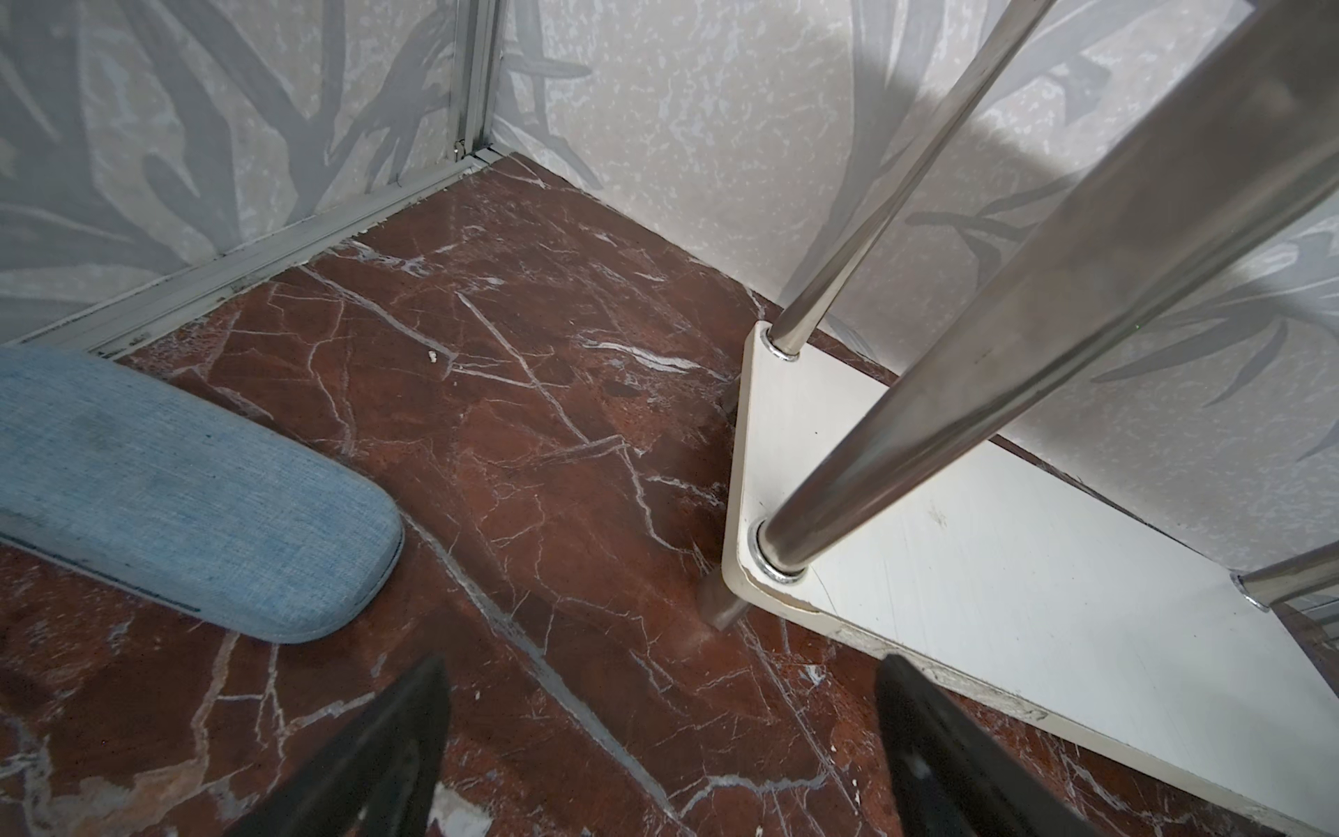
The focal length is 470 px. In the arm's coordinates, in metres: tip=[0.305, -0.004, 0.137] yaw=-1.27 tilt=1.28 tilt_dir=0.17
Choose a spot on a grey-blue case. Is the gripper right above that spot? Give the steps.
Grey-blue case: at (159, 492)
Where the gripper would land: (522, 801)
Error right in the image ≈ -0.145 m
Error up in the image ≈ 0.066 m
Image right, in the arm's axes = (cos(yaw), sin(yaw)) = (cos(-1.27), sin(-1.27)) = (0.296, -0.955)
Image up, in the arm's axes = (-sin(yaw), cos(yaw)) = (0.955, 0.296)
Move = error right × image right + error up × image up = -0.145 × (0.296, -0.955) + 0.066 × (0.955, 0.296) = (0.020, 0.158) m
Target = tip + move = (0.305, -0.004) + (0.020, 0.158) = (0.325, 0.154) m
Length of the move = √(0.020² + 0.158²) = 0.159 m
Lined up (within 0.02 m)? 0.159 ≥ 0.02, so no
